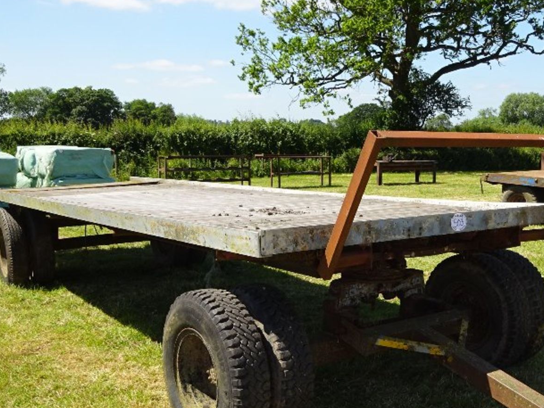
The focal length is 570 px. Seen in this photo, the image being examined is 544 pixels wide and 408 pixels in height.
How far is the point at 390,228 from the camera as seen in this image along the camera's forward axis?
2.49m

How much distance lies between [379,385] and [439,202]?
1327 millimetres

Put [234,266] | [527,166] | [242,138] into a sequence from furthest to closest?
[527,166] → [242,138] → [234,266]

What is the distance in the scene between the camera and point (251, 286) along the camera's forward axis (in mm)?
2712

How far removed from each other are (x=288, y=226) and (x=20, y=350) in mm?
2622

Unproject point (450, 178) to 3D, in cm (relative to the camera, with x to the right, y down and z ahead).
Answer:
(668, -96, 2108)

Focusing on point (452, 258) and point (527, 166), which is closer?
point (452, 258)

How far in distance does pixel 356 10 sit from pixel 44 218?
22.6 m

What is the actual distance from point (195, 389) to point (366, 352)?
2.91 ft

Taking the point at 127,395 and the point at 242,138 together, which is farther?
the point at 242,138

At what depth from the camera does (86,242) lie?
600cm

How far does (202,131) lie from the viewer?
2382cm

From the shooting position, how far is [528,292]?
3.14 metres

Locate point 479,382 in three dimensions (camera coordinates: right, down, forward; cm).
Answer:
(95, 82, 249)

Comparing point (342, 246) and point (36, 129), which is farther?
point (36, 129)

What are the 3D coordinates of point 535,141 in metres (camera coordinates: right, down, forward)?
(1.03, -0.25, 2.18)

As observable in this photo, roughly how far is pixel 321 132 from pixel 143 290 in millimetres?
20919

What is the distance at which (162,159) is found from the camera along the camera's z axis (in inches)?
851

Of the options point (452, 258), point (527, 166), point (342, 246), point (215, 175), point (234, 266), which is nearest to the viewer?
point (342, 246)

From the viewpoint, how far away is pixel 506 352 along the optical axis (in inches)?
124

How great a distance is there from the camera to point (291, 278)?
19.7 feet

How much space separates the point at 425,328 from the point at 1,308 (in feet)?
12.5

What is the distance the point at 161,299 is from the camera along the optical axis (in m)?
5.29
